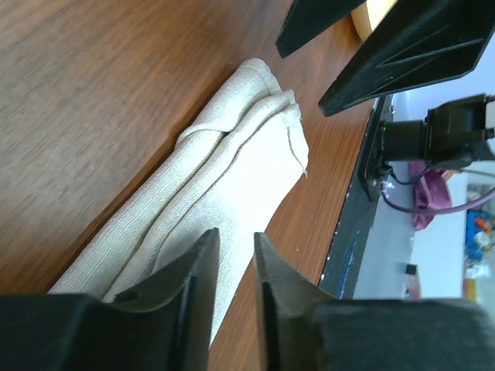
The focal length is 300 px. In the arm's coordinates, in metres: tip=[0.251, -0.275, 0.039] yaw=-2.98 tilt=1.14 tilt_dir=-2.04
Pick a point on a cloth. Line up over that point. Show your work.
Cloth: pixel (233, 166)
Where the gripper would land: (191, 231)
Offset right in the image ≈ 0.014 m
Offset up in the image ≈ 0.036 m
Image right, in the arm's axes = (cos(yaw), sin(yaw)) = (cos(-2.98), sin(-2.98)) = (-0.987, -0.161)
Image up, in the arm's axes = (-sin(yaw), cos(yaw)) = (0.161, -0.987)
Move = offset right × image right + offset up × image up = 0.014 × (-0.987, -0.161) + 0.036 × (0.161, -0.987) = (-0.008, -0.038) m
Target = tip + move = (0.251, -0.275) + (-0.008, -0.038) = (0.243, -0.313) m
Length of the move = √((-0.008)² + (-0.038)²) = 0.039 m
Lined up to begin with (within 0.02 m)? 0.039 ≥ 0.02, so no
